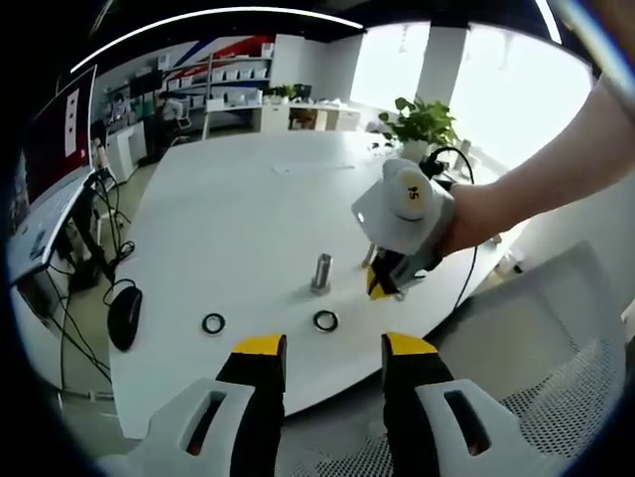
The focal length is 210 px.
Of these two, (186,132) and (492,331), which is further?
(186,132)

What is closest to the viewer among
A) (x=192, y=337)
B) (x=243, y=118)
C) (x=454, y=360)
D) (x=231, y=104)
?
(x=192, y=337)

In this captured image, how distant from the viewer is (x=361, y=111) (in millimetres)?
3407

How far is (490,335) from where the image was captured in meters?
0.272

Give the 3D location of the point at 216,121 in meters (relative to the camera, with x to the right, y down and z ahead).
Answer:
(-2.520, -2.660, 3.576)

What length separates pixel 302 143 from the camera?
884 millimetres

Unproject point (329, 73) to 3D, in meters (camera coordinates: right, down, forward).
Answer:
(-0.025, -3.762, 3.562)

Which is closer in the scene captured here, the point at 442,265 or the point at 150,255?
the point at 150,255

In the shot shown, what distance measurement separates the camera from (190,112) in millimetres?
3104

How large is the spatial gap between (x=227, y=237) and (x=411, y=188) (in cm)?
34.5

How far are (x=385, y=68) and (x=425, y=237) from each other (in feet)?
13.095

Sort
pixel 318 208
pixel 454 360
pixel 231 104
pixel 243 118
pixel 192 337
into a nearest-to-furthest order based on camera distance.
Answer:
pixel 192 337
pixel 454 360
pixel 318 208
pixel 231 104
pixel 243 118

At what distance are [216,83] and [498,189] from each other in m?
5.149

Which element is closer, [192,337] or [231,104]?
[192,337]

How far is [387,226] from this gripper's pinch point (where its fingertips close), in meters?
0.086

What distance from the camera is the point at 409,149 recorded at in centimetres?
93.3

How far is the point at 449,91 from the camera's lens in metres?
1.918

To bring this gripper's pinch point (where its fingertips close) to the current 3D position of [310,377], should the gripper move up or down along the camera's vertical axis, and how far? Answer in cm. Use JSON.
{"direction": "down", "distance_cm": 11.0}

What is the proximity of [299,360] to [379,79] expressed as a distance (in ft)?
13.373

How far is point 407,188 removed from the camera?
134mm

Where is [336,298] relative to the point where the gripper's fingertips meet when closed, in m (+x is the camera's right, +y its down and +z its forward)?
(0.011, 0.033, 0.183)

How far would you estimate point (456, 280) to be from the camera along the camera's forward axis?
36.9 cm

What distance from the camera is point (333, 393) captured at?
0.202 meters

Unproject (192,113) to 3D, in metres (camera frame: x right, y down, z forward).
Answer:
(-2.973, -2.768, 3.161)

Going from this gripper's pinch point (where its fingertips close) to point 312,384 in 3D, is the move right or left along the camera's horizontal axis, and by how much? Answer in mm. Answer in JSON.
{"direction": "left", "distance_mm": 20}

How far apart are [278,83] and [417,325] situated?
5.112 m

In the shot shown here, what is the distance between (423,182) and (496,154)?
8.755 feet
